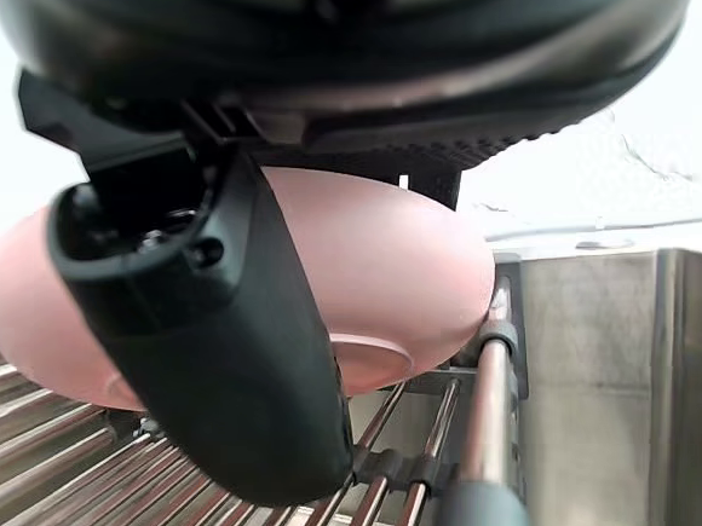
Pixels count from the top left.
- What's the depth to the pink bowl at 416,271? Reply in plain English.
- The distance from the camera to the pink bowl at 416,271 is 89 mm.
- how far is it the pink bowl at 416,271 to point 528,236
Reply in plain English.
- The estimated distance from point 528,236 to the pink bowl at 416,271 is 285 mm.
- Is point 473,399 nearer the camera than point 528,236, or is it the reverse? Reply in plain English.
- Out of point 473,399 and point 528,236, closest to the camera is point 473,399.
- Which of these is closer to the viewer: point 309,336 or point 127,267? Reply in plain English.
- Out of point 309,336 and point 127,267, closest to the camera is point 127,267.
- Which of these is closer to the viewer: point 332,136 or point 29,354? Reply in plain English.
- Between point 332,136 and point 29,354, the lens is nearest to point 332,136.
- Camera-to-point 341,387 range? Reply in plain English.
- The range from the camera to point 341,387 is 91 mm.
